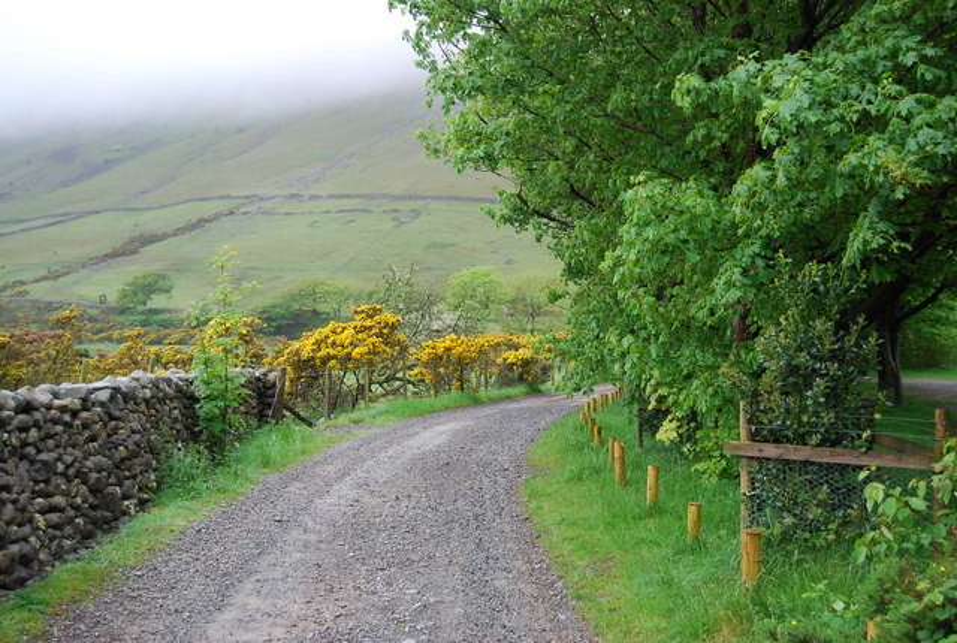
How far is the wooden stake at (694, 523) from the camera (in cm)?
671.1
